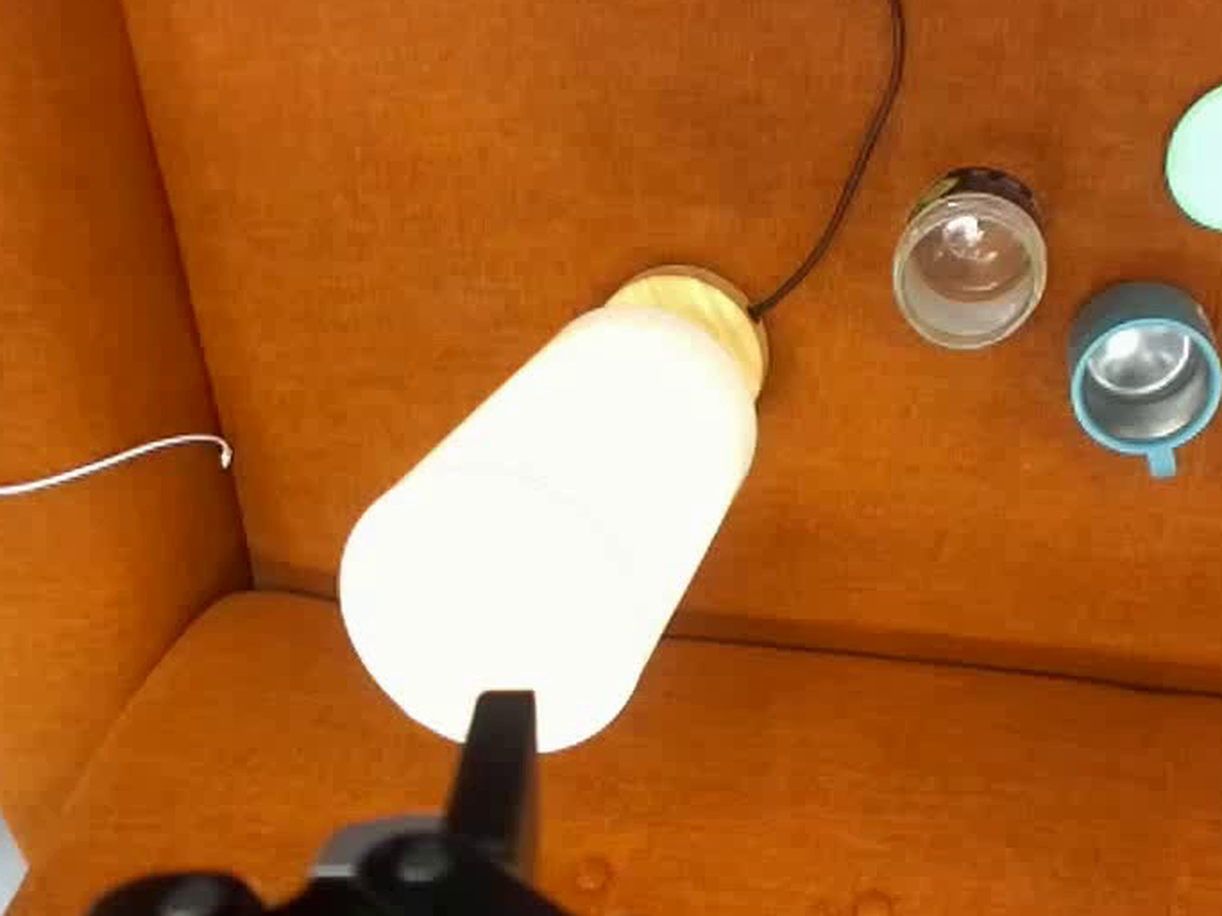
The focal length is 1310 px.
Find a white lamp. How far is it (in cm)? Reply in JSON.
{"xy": [523, 555], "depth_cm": 57.6}
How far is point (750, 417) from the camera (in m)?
0.81
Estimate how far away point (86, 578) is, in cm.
101.6
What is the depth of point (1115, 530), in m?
0.91
